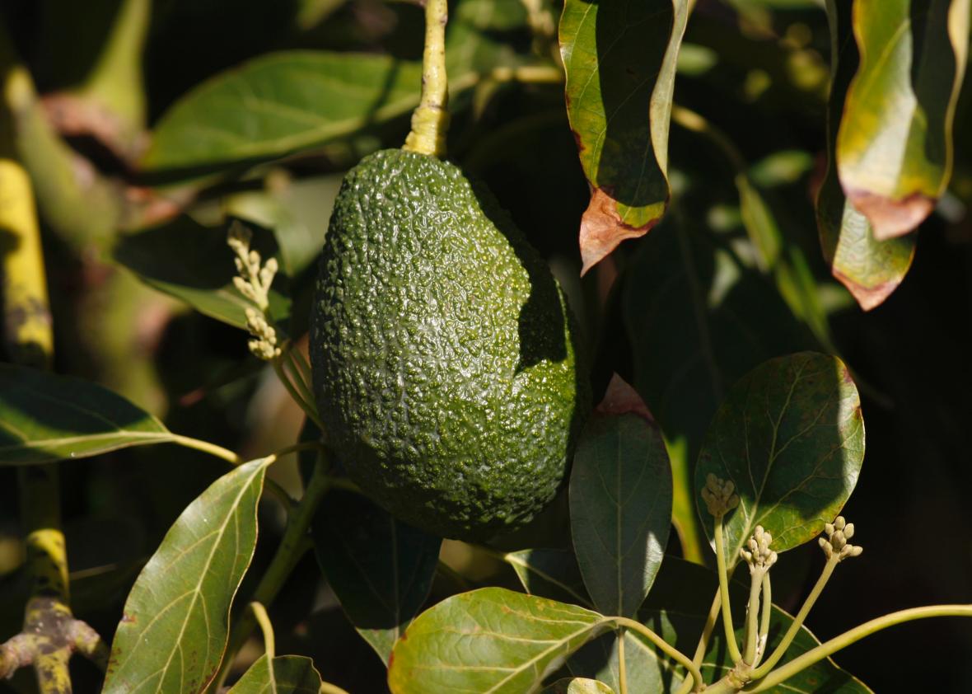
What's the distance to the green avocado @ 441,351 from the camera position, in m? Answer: 0.384 m
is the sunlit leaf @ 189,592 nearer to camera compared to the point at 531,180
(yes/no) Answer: Yes
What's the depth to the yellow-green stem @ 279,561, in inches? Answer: 16.8 in
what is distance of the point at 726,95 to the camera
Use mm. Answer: 578 mm
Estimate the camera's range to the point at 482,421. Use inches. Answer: 15.2 in
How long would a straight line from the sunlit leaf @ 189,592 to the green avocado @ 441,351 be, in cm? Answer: 9.2 cm
